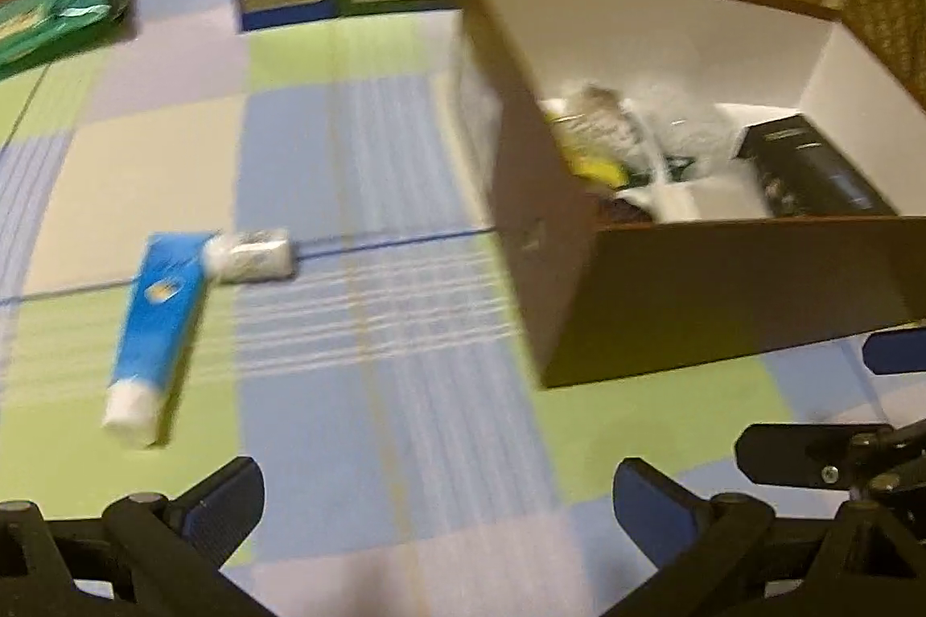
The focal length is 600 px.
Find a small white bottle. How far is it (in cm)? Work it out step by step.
Pixel: (248, 256)
Edges: (247, 232), (251, 281)
Size in the image = √((251 - 247)² + (281 - 232)²) = 49 px
Real size ≈ 2.7 cm
Distance from the camera = focal length × real size / size in the image = 600 × 2.7 / 49 = 33.1 cm
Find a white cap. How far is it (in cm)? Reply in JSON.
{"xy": [134, 409], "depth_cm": 25.3}
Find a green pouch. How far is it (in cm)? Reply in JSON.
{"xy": [34, 22], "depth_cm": 41.8}
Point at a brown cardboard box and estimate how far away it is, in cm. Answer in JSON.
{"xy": [724, 289], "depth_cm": 24.7}
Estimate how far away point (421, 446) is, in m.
0.279
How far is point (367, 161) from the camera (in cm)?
38.8
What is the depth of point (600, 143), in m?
0.369
